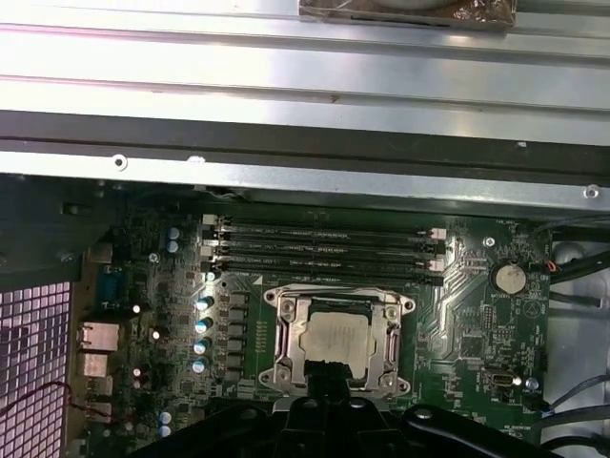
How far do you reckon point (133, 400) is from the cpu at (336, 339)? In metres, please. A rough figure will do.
0.15 m

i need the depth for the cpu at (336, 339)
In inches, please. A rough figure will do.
10 in

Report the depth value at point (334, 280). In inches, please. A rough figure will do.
10 in

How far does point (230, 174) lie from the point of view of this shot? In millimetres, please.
112 mm

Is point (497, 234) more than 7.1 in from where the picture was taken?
Yes

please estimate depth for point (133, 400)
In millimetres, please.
259 mm

